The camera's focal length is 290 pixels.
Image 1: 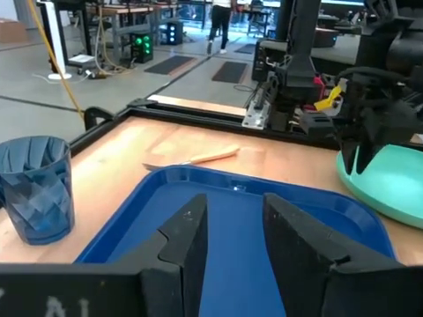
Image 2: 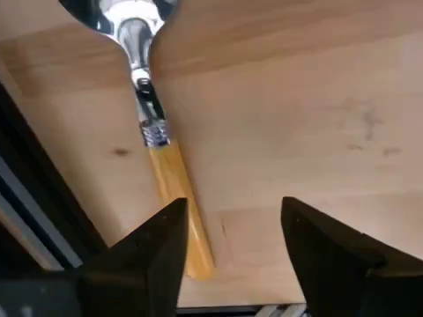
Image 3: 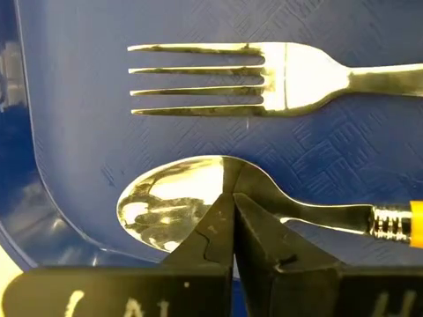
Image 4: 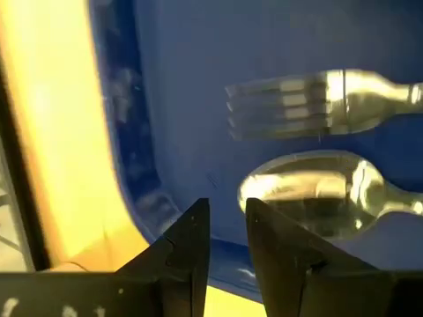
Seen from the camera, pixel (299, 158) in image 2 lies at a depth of 128 mm.
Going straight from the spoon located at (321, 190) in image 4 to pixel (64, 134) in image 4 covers 222 mm.
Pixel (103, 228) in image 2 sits 171 mm from the camera.
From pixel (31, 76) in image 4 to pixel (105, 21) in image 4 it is 135 mm.
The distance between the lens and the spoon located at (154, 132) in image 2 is 117 mm.
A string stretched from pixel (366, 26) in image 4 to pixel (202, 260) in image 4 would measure 108 mm.
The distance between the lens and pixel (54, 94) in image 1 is 3376 mm.
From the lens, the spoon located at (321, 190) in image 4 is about 119 mm away.
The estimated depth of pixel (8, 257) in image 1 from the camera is 326 mm.
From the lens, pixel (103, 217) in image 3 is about 136 mm away.
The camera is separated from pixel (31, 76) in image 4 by 254 mm.
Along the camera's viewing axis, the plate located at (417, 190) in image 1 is 510 mm out.
